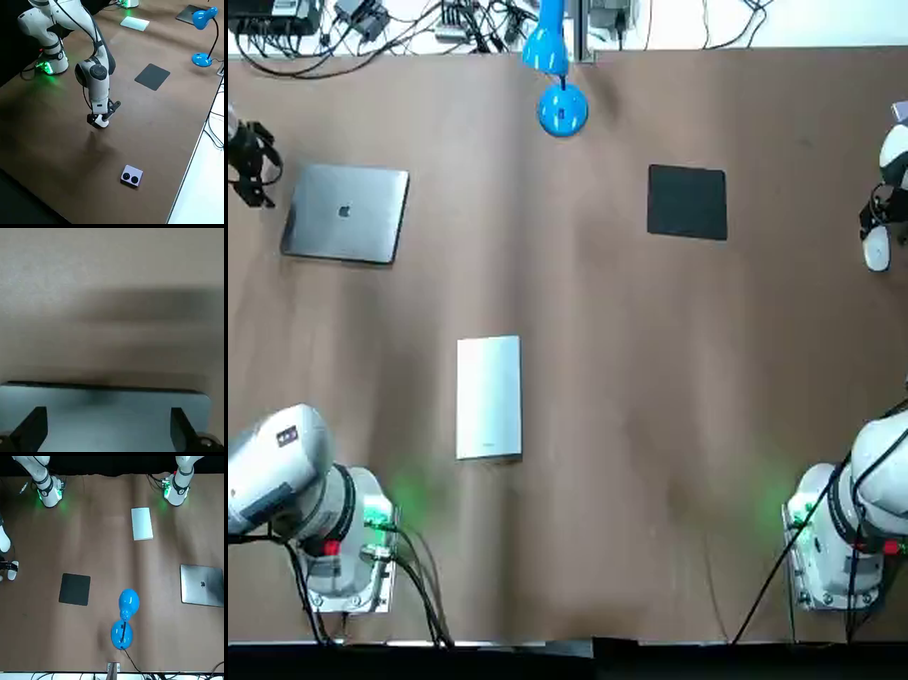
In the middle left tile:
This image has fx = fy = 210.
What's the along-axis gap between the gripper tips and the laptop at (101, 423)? 0.043 metres
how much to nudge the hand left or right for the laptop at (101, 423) 0.012 metres to the left
